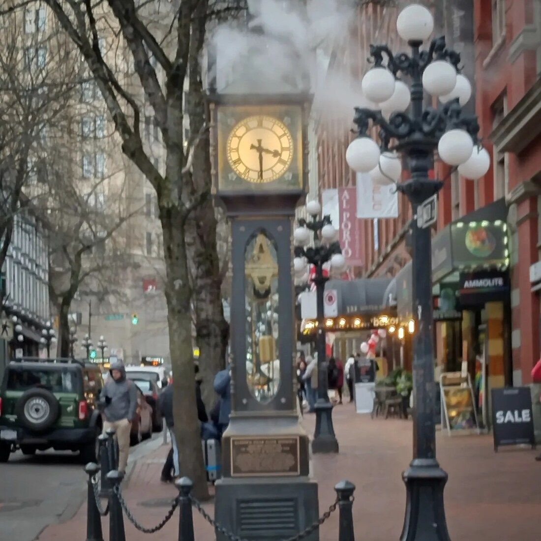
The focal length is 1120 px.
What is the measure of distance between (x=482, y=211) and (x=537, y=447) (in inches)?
201

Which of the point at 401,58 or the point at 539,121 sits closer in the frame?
the point at 401,58

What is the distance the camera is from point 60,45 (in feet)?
57.9

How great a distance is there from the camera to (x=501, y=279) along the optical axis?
22.4 meters

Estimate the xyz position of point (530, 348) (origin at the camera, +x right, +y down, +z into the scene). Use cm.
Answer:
(478, 143, 2055)

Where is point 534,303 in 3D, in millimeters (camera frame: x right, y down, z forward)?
(4859, 601, 20594)

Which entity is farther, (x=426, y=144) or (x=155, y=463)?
(x=155, y=463)

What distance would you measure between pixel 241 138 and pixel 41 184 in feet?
87.2

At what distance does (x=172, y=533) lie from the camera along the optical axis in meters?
11.4

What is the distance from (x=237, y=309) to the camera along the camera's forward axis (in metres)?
10.2

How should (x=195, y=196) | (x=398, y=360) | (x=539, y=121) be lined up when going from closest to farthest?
(x=195, y=196) < (x=539, y=121) < (x=398, y=360)

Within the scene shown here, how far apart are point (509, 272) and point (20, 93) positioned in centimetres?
1015

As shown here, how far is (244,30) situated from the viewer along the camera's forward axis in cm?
1045

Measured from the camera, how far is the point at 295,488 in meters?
9.77

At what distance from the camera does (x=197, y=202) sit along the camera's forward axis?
14188 millimetres

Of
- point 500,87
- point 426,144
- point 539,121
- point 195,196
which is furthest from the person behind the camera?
point 500,87

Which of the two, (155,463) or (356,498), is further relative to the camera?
(155,463)

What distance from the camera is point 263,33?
1045 cm

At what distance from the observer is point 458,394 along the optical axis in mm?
23156

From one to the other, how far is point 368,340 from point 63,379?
91.1 feet

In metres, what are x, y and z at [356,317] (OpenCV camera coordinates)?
(2.50, 1.37, 32.59)

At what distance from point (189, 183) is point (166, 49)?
8009 mm

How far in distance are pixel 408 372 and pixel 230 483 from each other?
22157 mm
